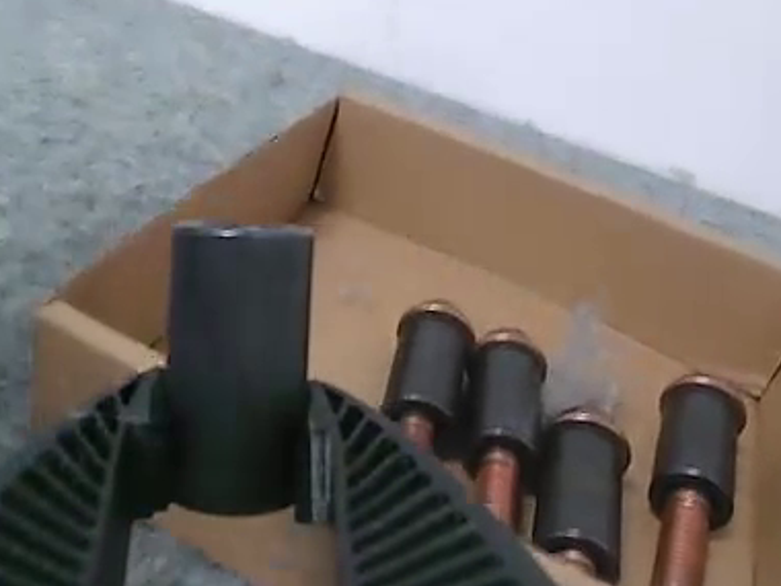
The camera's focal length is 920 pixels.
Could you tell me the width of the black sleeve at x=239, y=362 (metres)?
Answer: 0.018 metres
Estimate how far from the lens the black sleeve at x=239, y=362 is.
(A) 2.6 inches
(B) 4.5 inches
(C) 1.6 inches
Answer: (B)
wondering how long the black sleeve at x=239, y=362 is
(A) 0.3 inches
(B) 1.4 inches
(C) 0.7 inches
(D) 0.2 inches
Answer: (B)
